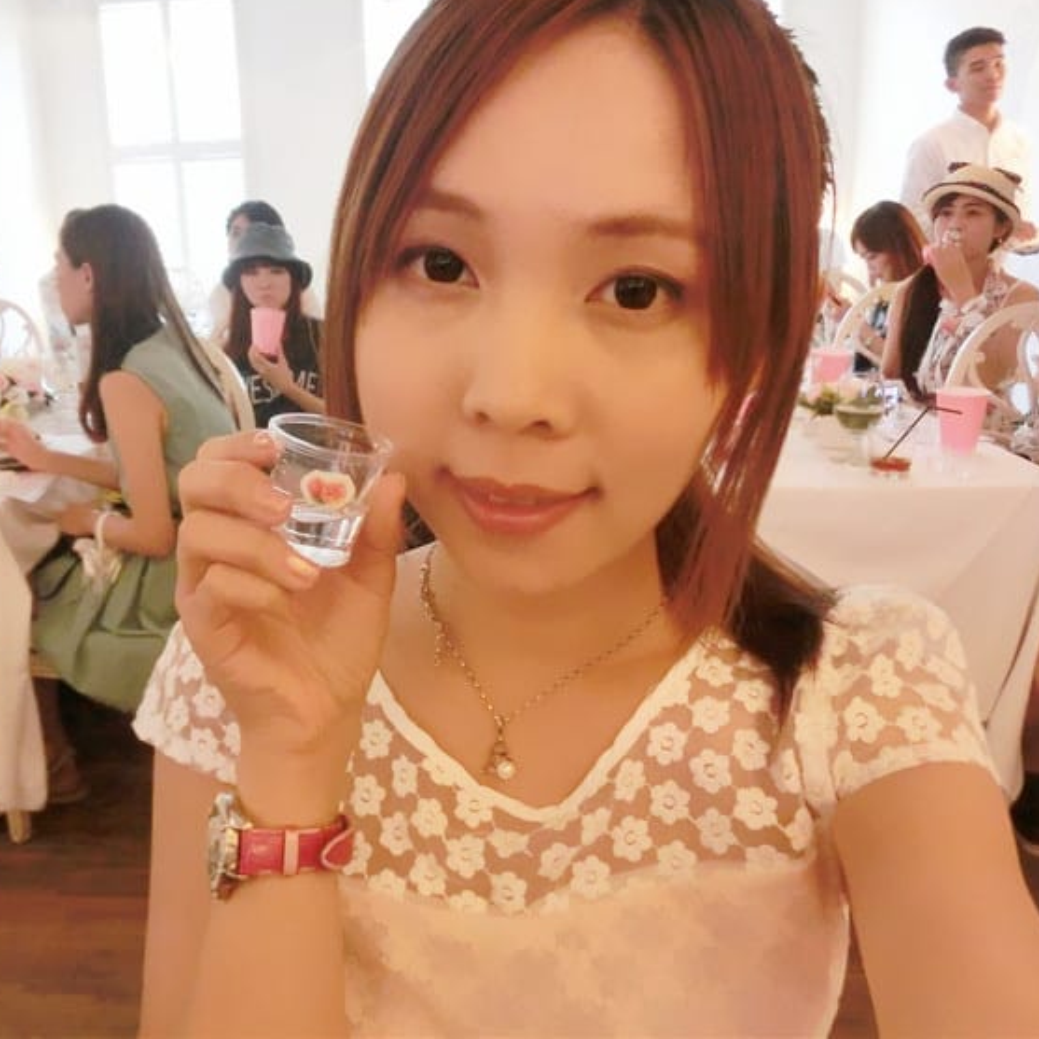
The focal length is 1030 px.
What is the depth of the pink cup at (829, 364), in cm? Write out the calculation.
Edge pixels: (810, 364), (853, 364)
Real size ≈ 10.0 cm
Apparent size = 853 − 810 = 43 px
Distance = focal length × real size ÷ apparent size = 1030 × 10.0 ÷ 43 = 239.5 cm
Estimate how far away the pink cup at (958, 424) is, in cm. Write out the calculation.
Edge pixels: (962, 386), (962, 453)
Real size ≈ 11.1 cm
Apparent size = 453 − 386 = 67 px
Distance = focal length × real size ÷ apparent size = 1030 × 11.1 ÷ 67 = 170.6 cm
